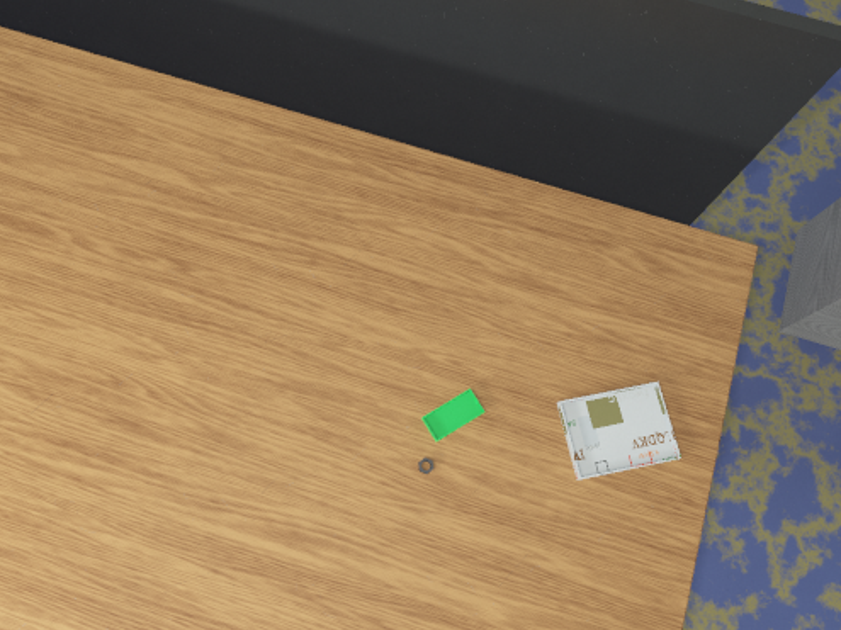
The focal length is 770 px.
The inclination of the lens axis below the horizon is 74°.
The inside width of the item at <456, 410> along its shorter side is 3 centimeters.
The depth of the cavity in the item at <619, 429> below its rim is 1 centimeter.
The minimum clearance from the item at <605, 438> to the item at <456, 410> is 9 centimeters.
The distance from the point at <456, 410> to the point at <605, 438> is 17 centimeters.
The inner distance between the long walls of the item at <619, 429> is 9 centimeters.
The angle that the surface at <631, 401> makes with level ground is 1°.
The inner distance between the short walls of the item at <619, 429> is 11 centimeters.
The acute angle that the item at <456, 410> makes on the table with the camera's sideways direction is 32°.
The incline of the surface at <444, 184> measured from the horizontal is 0°.
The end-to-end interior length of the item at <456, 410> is 6 centimeters.
